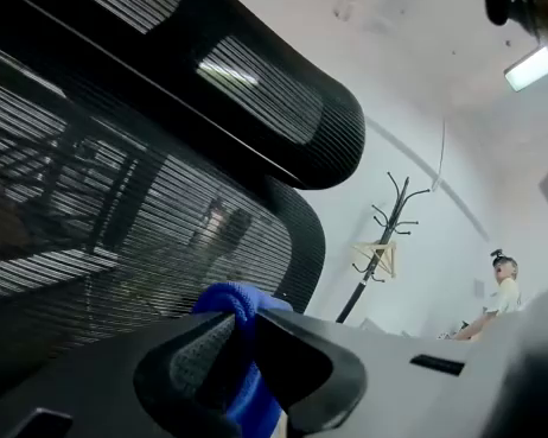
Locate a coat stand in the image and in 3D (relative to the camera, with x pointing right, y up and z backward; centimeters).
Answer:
(392, 223), at (77.1, -2.8, -110.0)

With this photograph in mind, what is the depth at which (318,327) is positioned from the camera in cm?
7.6

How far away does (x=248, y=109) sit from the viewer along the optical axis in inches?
4.77

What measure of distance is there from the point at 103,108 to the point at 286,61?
0.15m

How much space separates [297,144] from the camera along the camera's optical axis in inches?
5.90

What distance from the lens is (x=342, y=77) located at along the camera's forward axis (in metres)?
1.31

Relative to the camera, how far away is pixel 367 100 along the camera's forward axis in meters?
1.33

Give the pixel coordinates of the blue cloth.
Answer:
[254,413]

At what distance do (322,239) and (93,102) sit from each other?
259 millimetres

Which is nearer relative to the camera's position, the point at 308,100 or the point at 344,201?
the point at 308,100

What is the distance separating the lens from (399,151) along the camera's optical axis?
137.9cm

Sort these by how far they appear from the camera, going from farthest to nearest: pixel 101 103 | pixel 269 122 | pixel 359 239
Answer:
1. pixel 359 239
2. pixel 269 122
3. pixel 101 103

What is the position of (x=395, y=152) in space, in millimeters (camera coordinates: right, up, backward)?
(1041, 555, -1375)

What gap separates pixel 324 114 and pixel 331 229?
3.981ft

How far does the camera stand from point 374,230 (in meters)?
1.33

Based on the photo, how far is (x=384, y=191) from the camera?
1351mm

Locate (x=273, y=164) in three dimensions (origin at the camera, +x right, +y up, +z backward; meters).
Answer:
(0.000, 0.044, -0.142)

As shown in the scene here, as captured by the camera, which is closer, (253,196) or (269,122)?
(269,122)

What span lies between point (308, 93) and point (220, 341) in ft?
0.66
